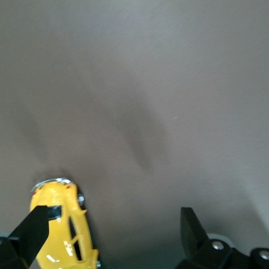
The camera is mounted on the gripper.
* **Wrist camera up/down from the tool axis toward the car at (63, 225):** down
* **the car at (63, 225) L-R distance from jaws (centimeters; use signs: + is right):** -5
